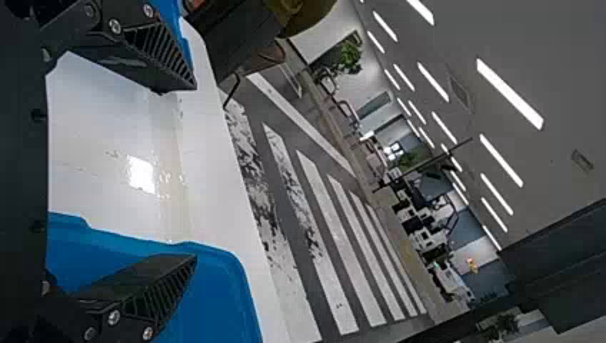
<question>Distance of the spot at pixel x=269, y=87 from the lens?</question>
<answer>470.0 cm</answer>
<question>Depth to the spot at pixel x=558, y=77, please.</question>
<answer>302.4 cm</answer>
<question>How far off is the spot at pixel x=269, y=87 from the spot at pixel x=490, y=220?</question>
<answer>646.0 cm</answer>
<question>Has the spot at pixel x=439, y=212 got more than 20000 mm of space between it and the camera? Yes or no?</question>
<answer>No</answer>
